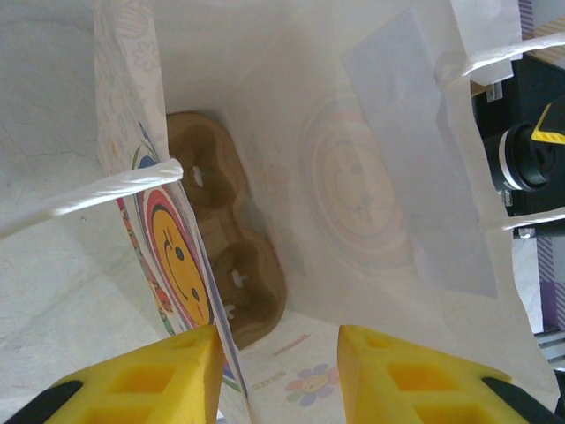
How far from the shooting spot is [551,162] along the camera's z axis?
43.7 centimetres

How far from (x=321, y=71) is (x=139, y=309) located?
25.5 cm

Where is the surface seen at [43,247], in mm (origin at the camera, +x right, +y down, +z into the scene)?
(-195, 29, 287)

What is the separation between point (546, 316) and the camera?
2.217 ft

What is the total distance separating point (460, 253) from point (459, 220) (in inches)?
0.66

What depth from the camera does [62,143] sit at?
0.300 m

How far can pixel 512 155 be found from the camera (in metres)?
0.428

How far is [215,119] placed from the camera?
32.8 centimetres

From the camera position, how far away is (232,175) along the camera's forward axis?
326 millimetres

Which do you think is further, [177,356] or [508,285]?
[508,285]

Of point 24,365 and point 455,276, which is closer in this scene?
point 455,276

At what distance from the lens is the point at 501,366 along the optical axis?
15.6cm

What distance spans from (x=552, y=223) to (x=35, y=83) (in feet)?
2.231

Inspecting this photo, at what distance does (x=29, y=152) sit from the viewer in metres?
0.288

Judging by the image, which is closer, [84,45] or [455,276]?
[455,276]

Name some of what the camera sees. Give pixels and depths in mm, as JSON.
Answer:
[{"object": "cardboard cup carrier", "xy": [239, 256], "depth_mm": 328}]

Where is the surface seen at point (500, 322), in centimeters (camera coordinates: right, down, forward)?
(10.1, 4.9, 15.5)

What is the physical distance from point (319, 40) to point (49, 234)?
0.262 metres
